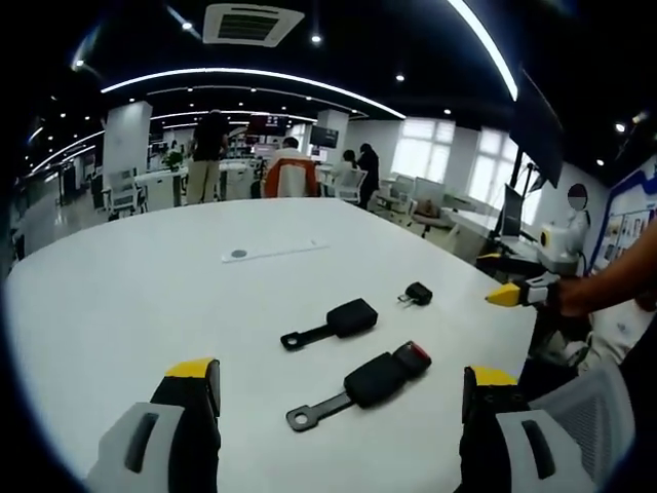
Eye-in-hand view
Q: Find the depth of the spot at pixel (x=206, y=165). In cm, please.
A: 219.9 cm
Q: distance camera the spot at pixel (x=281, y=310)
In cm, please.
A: 36.1 cm
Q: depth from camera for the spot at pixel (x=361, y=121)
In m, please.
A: 6.032 m
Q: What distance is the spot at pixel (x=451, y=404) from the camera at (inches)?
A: 9.0 in
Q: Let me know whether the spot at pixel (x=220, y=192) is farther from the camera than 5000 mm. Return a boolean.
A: false
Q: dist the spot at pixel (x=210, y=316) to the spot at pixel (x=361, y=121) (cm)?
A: 758.6 cm
